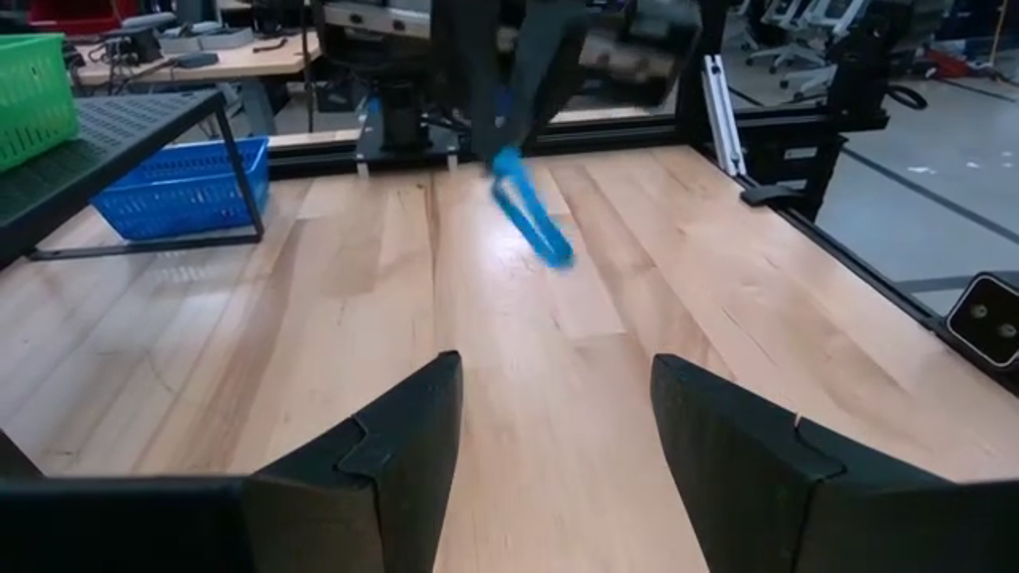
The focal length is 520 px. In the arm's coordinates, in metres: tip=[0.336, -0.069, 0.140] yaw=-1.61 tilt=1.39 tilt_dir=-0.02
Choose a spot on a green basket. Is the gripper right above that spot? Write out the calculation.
Green basket: pixel (37, 102)
Spot straight below the gripper: below the image
Offset right in the image ≈ -0.281 m
Offset up in the image ≈ 0.219 m
Image right, in the arm's axes = (cos(yaw), sin(yaw)) = (cos(-1.61), sin(-1.61)) = (-0.039, -0.999)
Image up, in the arm's axes = (-sin(yaw), cos(yaw)) = (0.999, -0.039)
Move = offset right × image right + offset up × image up = -0.281 × (-0.039, -0.999) + 0.219 × (0.999, -0.039) = (0.230, 0.272) m
Goal = tip + move = (0.336, -0.069) + (0.230, 0.272) = (0.566, 0.203) m
Distance to move = √(0.230² + 0.272²) = 0.356 m
Lined up (within 0.02 m)? 0.356 ≥ 0.02, so no
